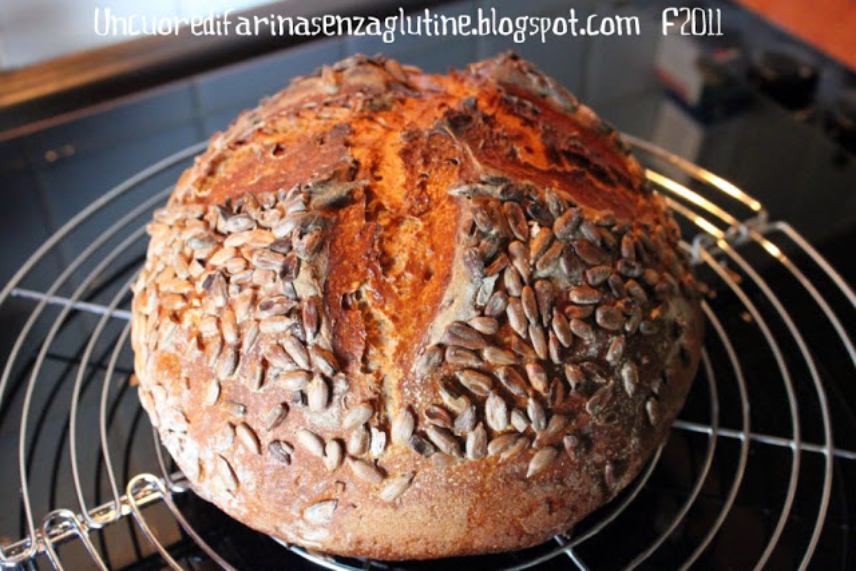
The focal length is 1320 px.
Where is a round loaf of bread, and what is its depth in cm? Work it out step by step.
Position in the image: (413, 312)
Opposite edges: (133, 336), (694, 288)
Apparent span = √((694 − 133)² + (336 − 288)²) = 563 px
Physical span ≈ 19.5 cm
Depth = focal length × physical span / apparent span = 1320 × 19.5 / 563 = 45.7 cm
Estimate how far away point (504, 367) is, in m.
0.445
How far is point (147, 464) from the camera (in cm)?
51.7
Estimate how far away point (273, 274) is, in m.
0.452
